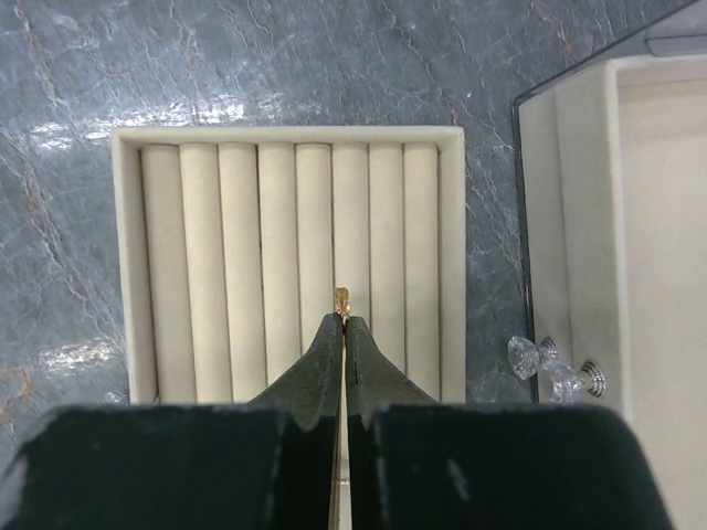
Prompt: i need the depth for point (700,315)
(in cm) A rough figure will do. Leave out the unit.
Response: 18

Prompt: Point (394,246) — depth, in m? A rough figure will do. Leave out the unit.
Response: 0.19

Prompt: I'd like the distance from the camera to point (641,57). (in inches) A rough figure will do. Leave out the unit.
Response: 5

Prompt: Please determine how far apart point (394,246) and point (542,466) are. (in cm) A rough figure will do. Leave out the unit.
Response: 16

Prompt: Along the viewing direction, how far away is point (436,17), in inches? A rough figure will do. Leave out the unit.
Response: 8

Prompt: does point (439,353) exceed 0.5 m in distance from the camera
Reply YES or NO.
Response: NO

